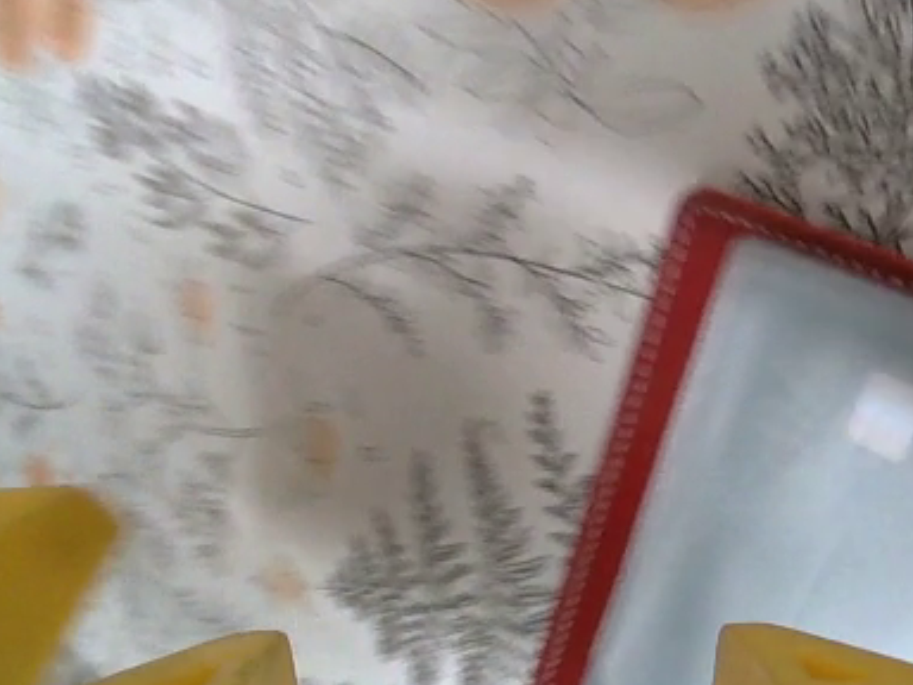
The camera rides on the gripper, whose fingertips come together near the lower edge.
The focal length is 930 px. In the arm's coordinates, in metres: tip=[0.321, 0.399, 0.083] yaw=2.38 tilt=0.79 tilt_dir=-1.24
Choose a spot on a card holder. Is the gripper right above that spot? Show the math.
Card holder: pixel (876, 453)
Where the gripper would land: (787, 510)
Error right in the picture: about 0.014 m
Error up in the picture: about 0.012 m
Picture right, in the arm's axes = (cos(yaw), sin(yaw)) = (cos(2.38), sin(2.38)) = (-0.724, 0.690)
Picture up, in the arm's axes = (-sin(yaw), cos(yaw)) = (-0.690, -0.724)
Move = error right * picture right + error up * picture up = 0.014 * (-0.724, 0.690) + 0.012 * (-0.690, -0.724) = (-0.018, 0.001) m
Goal = tip + move = (0.321, 0.399) + (-0.018, 0.001) = (0.303, 0.400) m
Distance to move = sqrt((-0.018)^2 + 0.001^2) = 0.018 m
Lined up (within 0.02 m)? 0.018 < 0.02, so yes
